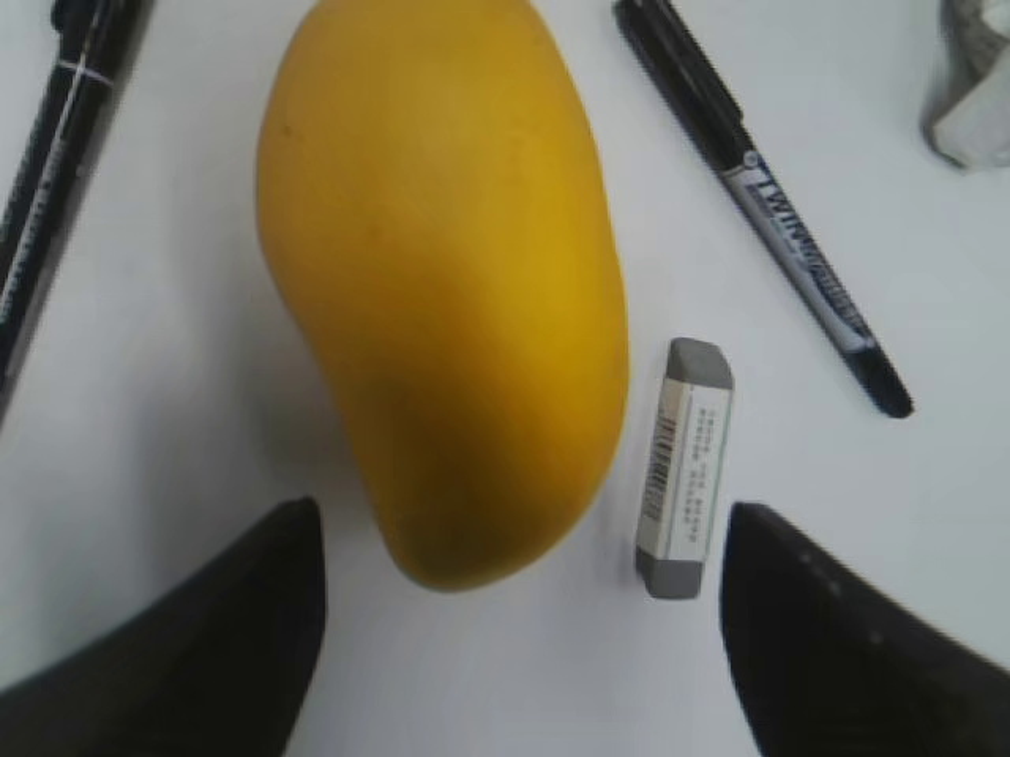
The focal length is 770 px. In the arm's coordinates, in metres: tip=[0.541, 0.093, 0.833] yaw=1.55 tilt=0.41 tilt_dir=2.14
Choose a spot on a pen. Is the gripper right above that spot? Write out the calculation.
Pen: at (671, 55)
Spot straight below the gripper: (505, 537)
Error right in the image ≈ 0.057 m
Error up in the image ≈ 0.089 m
Image right, in the arm's axes = (cos(yaw), sin(yaw)) = (cos(1.55), sin(1.55)) = (0.021, 1.000)
Image up, in the arm's axes = (-sin(yaw), cos(yaw)) = (-1.000, 0.021)
Move = error right × image right + error up × image up = 0.057 × (0.021, 1.000) + 0.089 × (-1.000, 0.021) = (-0.088, 0.059) m
Goal = tip + move = (0.541, 0.093) + (-0.088, 0.059) = (0.453, 0.152) m
Distance to move = √((-0.088)² + 0.059²) = 0.106 m
Lined up (within 0.02 m)? 0.106 ≥ 0.02, so no
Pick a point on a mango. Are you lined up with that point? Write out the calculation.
Mango: at (436, 235)
Spot straight below the gripper: (505, 537)
Error right in the image ≈ -0.012 m
Error up in the image ≈ 0.049 m
Image right, in the arm's axes = (cos(yaw), sin(yaw)) = (cos(1.55), sin(1.55)) = (0.021, 1.000)
Image up, in the arm's axes = (-sin(yaw), cos(yaw)) = (-1.000, 0.021)
Move = error right × image right + error up × image up = -0.012 × (0.021, 1.000) + 0.049 × (-1.000, 0.021) = (-0.049, -0.011) m
Goal = tip + move = (0.541, 0.093) + (-0.049, -0.011) = (0.492, 0.082) m
Distance to move = √((-0.049)² + (-0.011)²) = 0.050 m
Lined up (within 0.02 m)? 0.050 ≥ 0.02, so no
